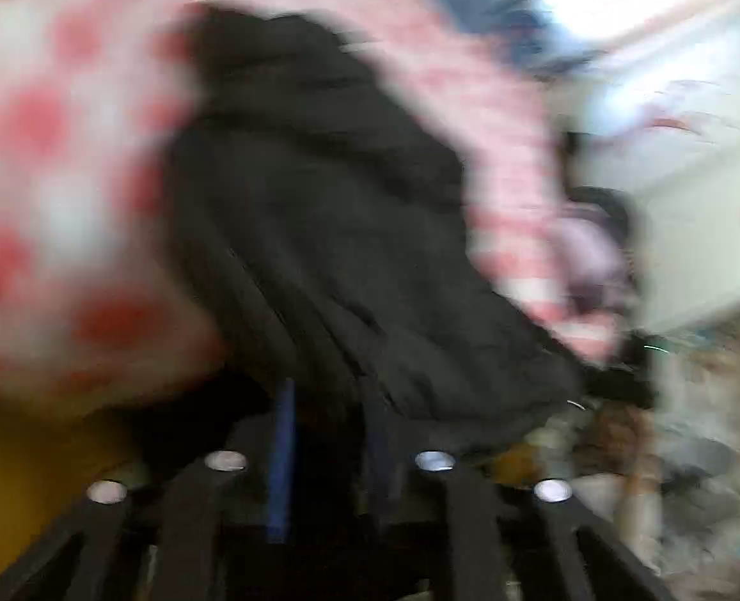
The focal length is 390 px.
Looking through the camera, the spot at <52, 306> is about 20.1 cm away.
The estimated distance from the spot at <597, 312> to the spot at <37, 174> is 130.4 cm.
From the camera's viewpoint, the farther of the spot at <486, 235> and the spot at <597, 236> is the spot at <597, 236>.
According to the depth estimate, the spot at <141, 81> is 25.7 cm from the camera.
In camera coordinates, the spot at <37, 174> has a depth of 17.7 cm.
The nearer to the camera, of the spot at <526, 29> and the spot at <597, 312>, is the spot at <597, 312>.
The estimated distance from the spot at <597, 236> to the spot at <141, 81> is 123.8 cm.
